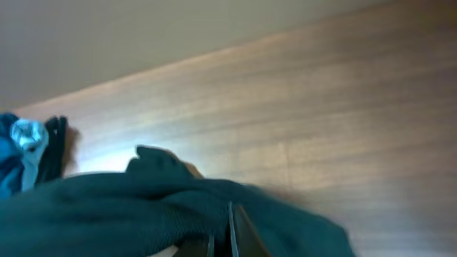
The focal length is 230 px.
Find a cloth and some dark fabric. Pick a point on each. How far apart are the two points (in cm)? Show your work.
Cloth: at (29, 132), depth ≈ 56.8 cm
Dark fabric: at (50, 168), depth ≈ 58.5 cm
Offset across the image ≈ 9.9 cm
Depth offset = 58.5 − 56.8 = 1.7 cm
Distance = √(offset across the image² + depth offset²) = √(9.9² + 1.7²) = 10.0 cm
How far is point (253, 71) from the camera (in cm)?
55.9
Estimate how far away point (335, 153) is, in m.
0.439
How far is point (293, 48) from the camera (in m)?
0.552
